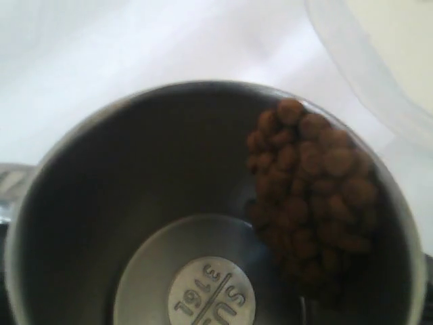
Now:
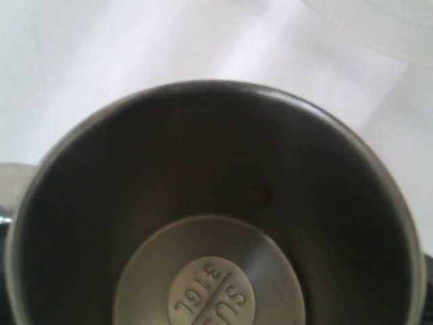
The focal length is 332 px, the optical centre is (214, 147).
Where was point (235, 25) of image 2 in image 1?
[239, 63]
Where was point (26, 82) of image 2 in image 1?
[17, 42]
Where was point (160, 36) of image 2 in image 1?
[166, 47]
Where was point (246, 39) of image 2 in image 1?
[244, 79]
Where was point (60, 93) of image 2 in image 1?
[48, 64]
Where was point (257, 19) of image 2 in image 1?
[260, 65]
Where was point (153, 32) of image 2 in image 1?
[161, 41]
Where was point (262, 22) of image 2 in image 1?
[263, 68]
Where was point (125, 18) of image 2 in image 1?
[140, 19]
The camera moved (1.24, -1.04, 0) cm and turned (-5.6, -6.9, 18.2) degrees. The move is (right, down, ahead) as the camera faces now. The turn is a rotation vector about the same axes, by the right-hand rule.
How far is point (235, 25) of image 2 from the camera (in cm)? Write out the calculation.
Same point in image 1: (239, 63)
Lens distortion: small
Corrected for the turn = (239, 63) rotated by (5.6, 6.9, -18.2) degrees = (246, 16)
Shift in x = 246 − 235 = 11 px
Pixels from centre = 246 − 214 = 32 px
Depth = (focal length × move right − pixels from centre × move ahead) ÷ shift = (332 × 1.24 − 32 × 0) ÷ 11 = (411.68 − 0) ÷ 11 = 411.68 ÷ 11 = 37.4 cm
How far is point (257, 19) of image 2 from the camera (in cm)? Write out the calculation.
Same point in image 1: (260, 65)
Lens distortion: small
Corrected for the turn = (260, 65) rotated by (5.6, 6.9, -18.2) degrees = (268, 11)
Shift in x = 268 − 257 = 11 px
Pixels from centre = 268 − 214 = 54 px
Depth = (focal length × move right − pixels from centre × move ahead) ÷ shift = (332 × 1.24 − 54 × 0) ÷ 11 = (411.68 − 0) ÷ 11 = 411.68 ÷ 11 = 37.4 cm
